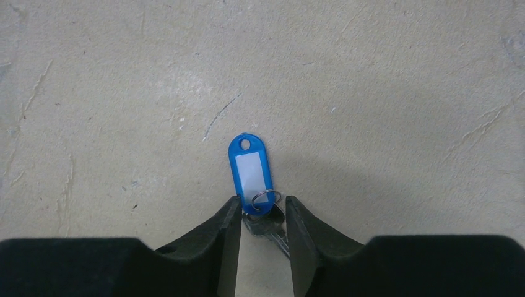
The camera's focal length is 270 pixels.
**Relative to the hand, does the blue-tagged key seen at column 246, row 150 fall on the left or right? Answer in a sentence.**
Aligning the TCP with the blue-tagged key seen at column 246, row 150 requires a shift to the left.

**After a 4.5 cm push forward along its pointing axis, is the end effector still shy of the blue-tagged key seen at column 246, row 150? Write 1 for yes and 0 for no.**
0

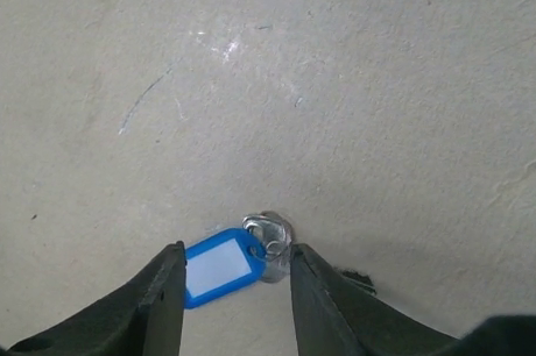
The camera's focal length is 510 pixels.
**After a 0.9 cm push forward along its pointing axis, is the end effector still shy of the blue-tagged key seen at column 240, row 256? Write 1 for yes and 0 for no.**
1

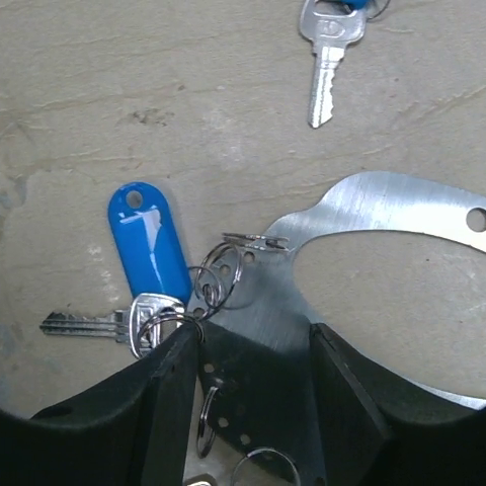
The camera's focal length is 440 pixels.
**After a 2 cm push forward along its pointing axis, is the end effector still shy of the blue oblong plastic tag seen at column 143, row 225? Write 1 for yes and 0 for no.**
1

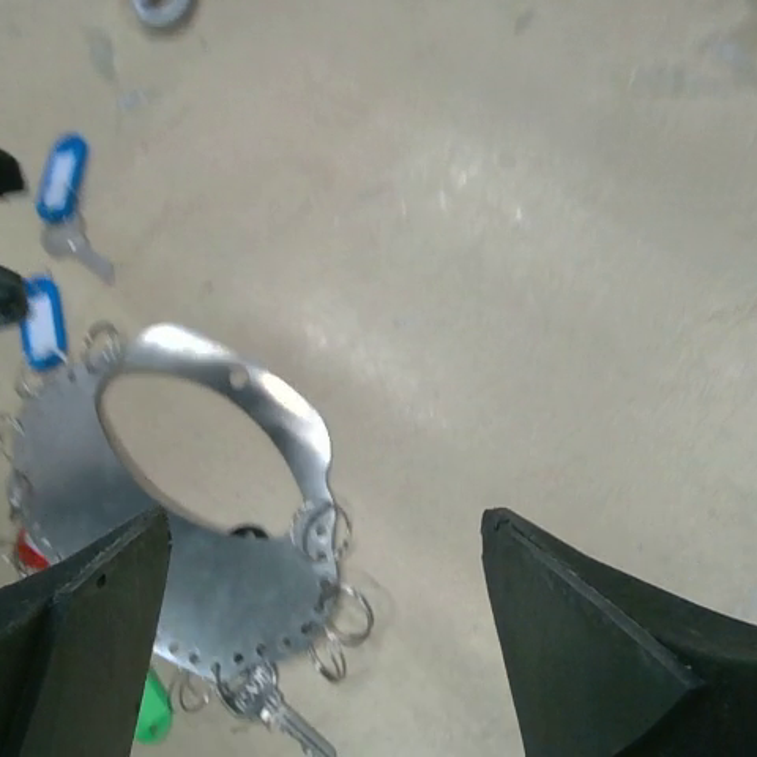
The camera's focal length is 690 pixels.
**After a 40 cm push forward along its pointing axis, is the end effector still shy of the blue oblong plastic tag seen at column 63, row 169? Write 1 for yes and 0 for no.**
0

